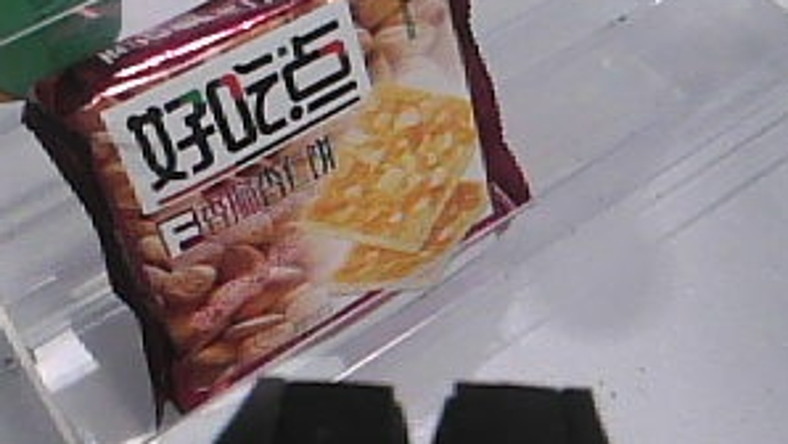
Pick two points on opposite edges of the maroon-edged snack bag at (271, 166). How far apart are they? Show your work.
Actual size ≈ 13.6 cm
Edge pixels: (104, 249), (481, 64)
Size in the image = √((481 − 104)² + (249 − 64)²) = 420 px
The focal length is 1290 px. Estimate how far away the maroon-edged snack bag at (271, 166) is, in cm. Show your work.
Depth = focal length × actual size ÷ size in the image = 1290 × 13.6 ÷ 420 = 41.8 cm
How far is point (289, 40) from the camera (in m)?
0.373
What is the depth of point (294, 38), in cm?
37.4
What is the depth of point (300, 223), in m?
0.400
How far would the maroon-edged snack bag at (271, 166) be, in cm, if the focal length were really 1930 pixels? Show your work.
Depth = focal length × actual size ÷ size in the image = 1930 × 13.6 ÷ 420 = 62.5 cm
